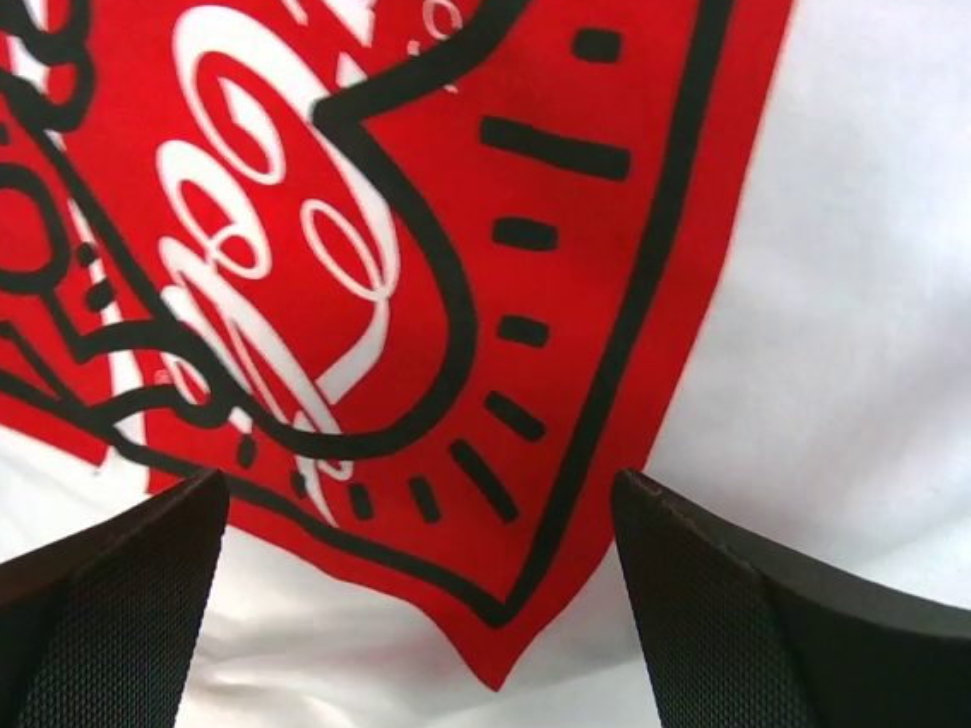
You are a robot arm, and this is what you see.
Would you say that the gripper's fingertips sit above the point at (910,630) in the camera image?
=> yes
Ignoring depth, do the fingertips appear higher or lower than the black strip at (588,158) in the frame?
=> lower
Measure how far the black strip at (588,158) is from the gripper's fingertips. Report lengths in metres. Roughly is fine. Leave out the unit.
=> 0.08
